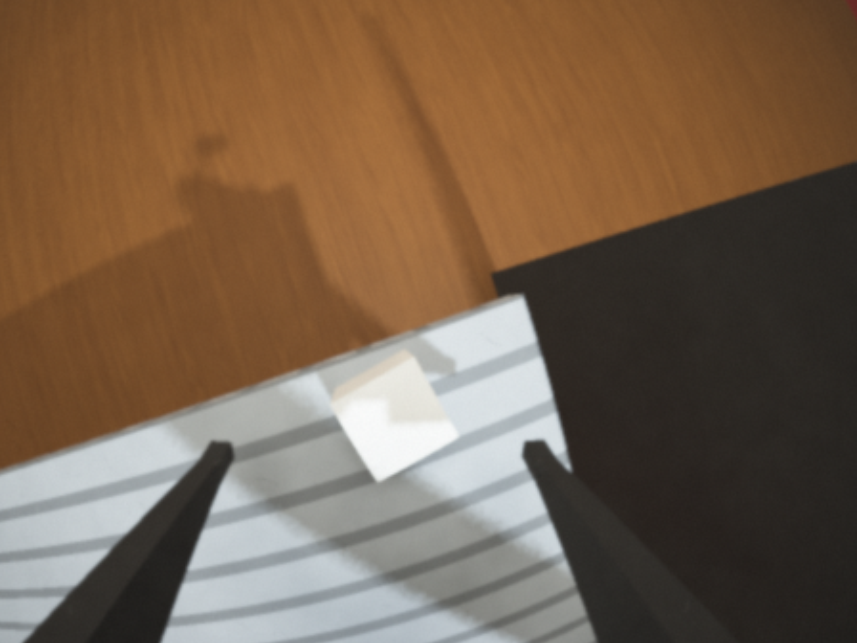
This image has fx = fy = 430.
From the tips of the fingers, how far is it to the cube seen at (393, 416)?
2.6 cm

would 10 cm of forward travel leave the gripper short of the point at (823, 341)
no

find the forward offset of the point at (854, 376) from the fingertips along the gripper's pointing direction
4.3 cm

Question for the scene: gripper goes 10 cm ahead in its facing direction — is the point at (439, 351) still beyond it?
no

I'm trying to aim at the point at (439, 351) — tell me the sideways and up/down shift.
3.1 cm right, 1.6 cm up

In image space from the wrist cam, does the gripper go up or down toward the point at (823, 341)?
up

How far laterally do the gripper fingers have to travel to be aligned with the point at (823, 341)?
37.7 cm right

